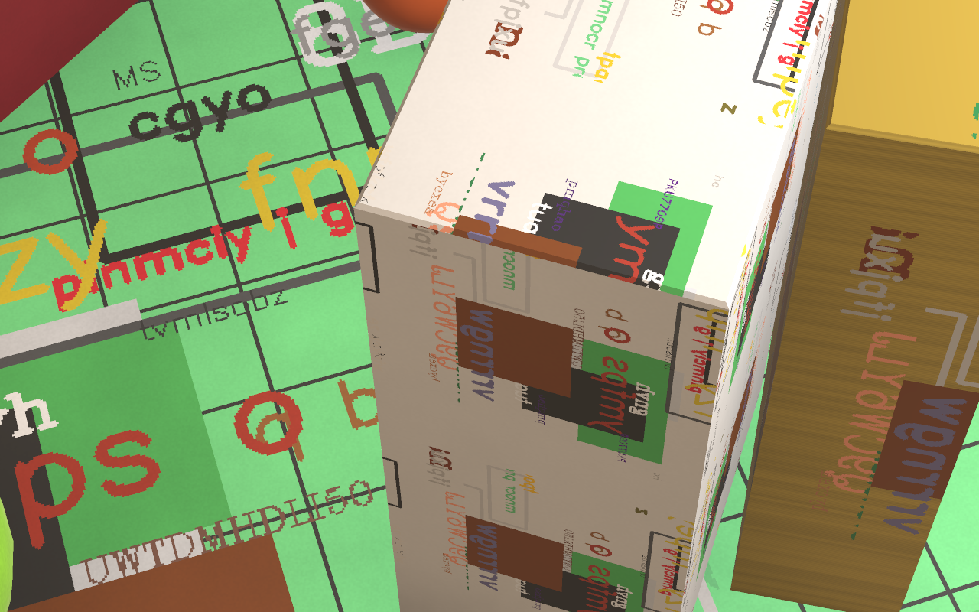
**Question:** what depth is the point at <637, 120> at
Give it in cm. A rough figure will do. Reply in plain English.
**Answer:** Approximately 36 cm.

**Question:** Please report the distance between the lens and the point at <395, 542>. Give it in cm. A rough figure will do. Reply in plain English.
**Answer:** The point at <395, 542> sits about 46 cm away.

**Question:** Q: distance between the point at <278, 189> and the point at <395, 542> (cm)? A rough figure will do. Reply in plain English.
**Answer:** I get 14 cm.

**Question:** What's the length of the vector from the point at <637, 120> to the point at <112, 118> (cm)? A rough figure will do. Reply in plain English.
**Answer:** Somewhere around 25 cm.

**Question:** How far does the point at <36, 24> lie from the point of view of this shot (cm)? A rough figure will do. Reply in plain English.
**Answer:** About 56 cm.

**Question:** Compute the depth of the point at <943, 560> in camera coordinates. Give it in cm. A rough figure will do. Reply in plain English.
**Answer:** Maybe 50 cm.

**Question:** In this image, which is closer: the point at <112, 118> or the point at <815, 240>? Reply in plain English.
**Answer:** The point at <815, 240>.

